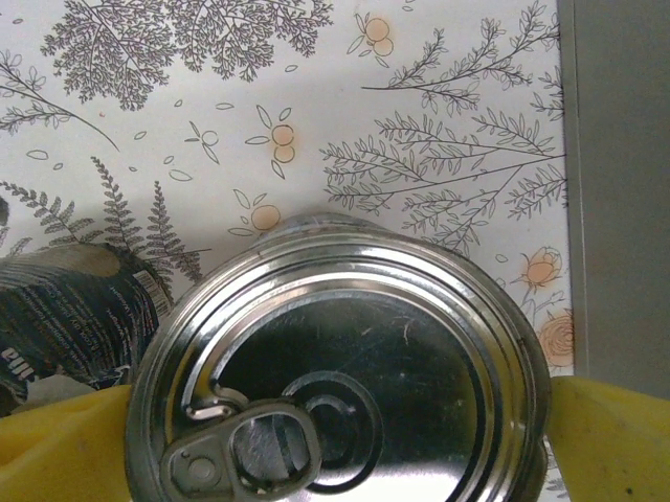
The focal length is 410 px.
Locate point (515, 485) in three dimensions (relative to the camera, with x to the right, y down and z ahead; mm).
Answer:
(38, 51, 88)

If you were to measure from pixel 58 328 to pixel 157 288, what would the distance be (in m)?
0.065

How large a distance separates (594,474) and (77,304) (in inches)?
5.41

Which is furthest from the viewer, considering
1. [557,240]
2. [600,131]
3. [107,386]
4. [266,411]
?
[557,240]

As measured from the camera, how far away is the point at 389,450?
0.087 meters

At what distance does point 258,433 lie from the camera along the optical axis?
0.277 ft

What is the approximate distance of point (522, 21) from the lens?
7.13 inches

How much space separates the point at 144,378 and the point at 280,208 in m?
0.111

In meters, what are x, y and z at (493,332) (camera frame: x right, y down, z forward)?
(0.033, 0.017, 0.088)

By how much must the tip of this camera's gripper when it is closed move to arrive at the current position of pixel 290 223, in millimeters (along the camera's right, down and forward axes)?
(-23, -47, 89)

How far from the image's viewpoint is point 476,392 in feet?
0.287

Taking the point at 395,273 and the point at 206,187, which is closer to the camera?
the point at 395,273

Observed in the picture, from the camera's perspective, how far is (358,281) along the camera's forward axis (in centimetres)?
8.6

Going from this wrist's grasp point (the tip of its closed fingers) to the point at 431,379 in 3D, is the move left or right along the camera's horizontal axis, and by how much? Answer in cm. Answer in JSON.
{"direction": "right", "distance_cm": 1.8}

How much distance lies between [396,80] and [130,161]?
12.2 cm

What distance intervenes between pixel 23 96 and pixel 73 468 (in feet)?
0.551

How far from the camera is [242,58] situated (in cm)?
17.4

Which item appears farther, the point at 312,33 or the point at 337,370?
the point at 312,33

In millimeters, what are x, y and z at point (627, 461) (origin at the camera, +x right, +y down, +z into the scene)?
(47, 34, 66)

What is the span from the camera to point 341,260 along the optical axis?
0.280 ft

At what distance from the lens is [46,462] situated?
6.3cm

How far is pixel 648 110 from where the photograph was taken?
141 mm

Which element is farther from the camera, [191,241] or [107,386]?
[191,241]

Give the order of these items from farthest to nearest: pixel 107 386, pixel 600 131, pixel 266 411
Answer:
1. pixel 600 131
2. pixel 107 386
3. pixel 266 411

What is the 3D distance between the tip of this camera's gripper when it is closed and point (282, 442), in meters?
0.017

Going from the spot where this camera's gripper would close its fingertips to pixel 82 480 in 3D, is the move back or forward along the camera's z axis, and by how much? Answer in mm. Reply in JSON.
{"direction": "back", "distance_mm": 23}

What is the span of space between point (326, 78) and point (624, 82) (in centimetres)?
11.6
